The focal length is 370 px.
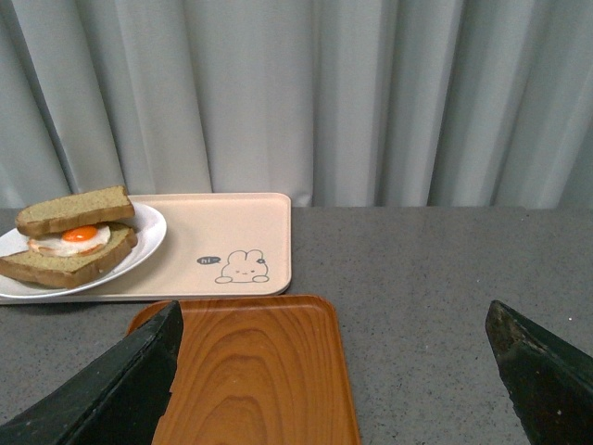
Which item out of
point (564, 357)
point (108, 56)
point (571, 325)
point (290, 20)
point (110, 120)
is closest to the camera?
point (564, 357)

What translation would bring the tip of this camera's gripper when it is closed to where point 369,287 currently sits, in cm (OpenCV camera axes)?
(8.2, 5.4, 36.0)

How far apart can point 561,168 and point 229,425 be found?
622mm

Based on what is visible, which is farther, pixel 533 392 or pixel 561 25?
pixel 561 25

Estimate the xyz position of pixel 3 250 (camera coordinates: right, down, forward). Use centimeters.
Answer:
(-38.4, 3.1, 47.8)

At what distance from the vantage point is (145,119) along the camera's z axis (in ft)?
1.851

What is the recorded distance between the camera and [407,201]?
0.659 meters

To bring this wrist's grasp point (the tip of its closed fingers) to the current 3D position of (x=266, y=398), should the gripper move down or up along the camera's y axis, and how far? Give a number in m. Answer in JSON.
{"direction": "down", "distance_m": 0.131}

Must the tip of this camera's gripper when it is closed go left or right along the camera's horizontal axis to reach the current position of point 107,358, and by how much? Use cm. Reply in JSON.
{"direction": "left", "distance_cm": 4.7}

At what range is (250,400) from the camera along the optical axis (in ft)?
1.078

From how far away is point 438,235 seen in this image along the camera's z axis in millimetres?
566

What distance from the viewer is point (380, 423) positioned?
31.2 centimetres

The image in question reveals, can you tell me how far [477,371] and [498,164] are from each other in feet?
1.315

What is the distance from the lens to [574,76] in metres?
0.532

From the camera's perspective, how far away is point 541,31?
524 millimetres

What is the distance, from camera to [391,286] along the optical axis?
46.2 cm

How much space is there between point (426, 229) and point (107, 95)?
545 millimetres

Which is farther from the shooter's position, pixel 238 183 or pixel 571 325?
pixel 238 183

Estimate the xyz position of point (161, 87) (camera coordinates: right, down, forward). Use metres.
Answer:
(-0.198, -0.204, 0.539)

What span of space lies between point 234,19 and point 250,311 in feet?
1.288

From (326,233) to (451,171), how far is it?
0.259m

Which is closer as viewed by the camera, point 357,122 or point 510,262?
point 510,262

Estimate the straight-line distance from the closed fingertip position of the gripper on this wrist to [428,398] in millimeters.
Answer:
289

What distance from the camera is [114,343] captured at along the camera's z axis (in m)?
0.392

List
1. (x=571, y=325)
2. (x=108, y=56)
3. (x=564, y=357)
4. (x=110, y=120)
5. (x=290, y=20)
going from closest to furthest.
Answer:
(x=564, y=357) → (x=571, y=325) → (x=290, y=20) → (x=108, y=56) → (x=110, y=120)

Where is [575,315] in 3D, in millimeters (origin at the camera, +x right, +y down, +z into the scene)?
(319, 102, 418)

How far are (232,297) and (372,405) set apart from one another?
0.203 meters
